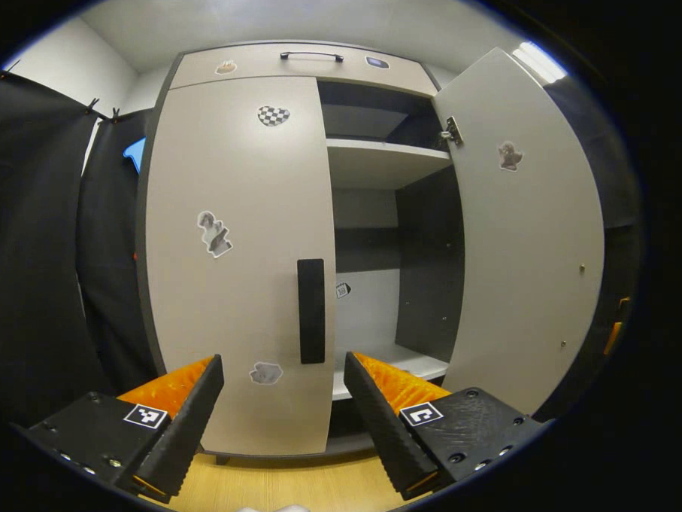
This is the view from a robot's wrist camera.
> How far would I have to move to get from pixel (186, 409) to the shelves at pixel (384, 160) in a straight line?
42.5 centimeters
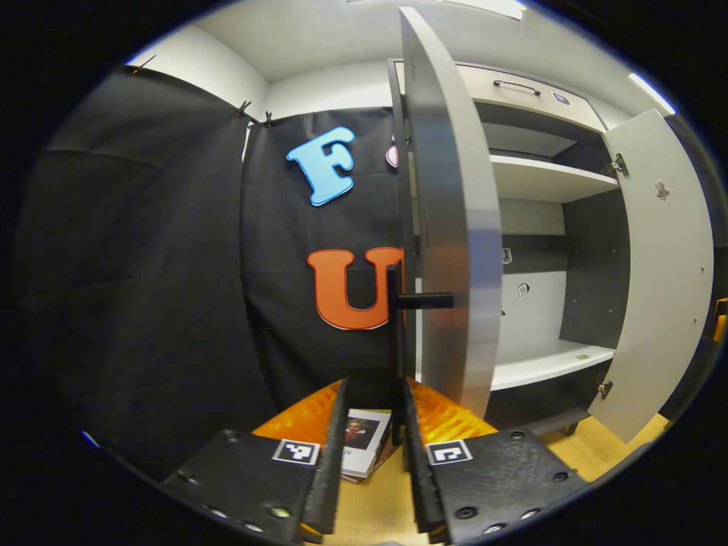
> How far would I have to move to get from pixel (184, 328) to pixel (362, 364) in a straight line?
58.2 centimeters
